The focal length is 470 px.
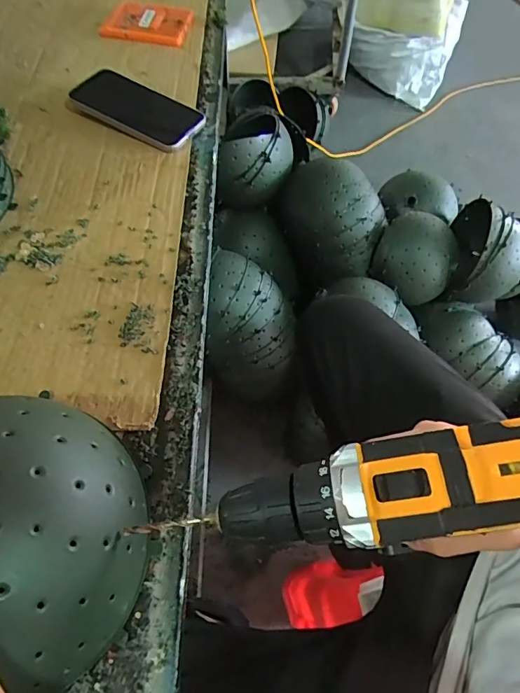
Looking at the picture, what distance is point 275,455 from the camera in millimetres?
1132

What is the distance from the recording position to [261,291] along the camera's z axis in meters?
0.93

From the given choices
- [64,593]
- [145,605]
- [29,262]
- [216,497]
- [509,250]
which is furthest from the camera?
[216,497]

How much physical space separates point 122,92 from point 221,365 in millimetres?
522

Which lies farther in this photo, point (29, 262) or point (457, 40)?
point (457, 40)

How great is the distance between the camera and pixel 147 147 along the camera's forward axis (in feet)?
1.90

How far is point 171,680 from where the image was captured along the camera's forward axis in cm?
30.6

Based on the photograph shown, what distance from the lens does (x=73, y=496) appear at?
11.38 inches

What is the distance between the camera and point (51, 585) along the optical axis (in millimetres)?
264

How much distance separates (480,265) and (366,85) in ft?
5.31

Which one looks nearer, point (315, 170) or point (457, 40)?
point (315, 170)

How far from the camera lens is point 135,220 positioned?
0.51 metres

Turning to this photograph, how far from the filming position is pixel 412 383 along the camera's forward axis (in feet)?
1.71

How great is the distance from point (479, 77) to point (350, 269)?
1928 mm

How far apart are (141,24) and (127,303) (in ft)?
1.79

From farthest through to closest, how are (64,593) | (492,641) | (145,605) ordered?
(492,641), (145,605), (64,593)

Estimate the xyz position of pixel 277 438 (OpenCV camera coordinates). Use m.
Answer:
(0.045, 0.231, 1.176)

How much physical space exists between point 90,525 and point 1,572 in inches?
2.04

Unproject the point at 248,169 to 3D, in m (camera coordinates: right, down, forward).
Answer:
(-0.025, -0.379, 1.001)

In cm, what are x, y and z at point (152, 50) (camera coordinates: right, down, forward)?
(-16.2, -44.7, 70.7)

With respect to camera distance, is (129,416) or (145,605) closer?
(145,605)

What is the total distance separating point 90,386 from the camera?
1.336 ft

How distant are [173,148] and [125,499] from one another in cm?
43.4
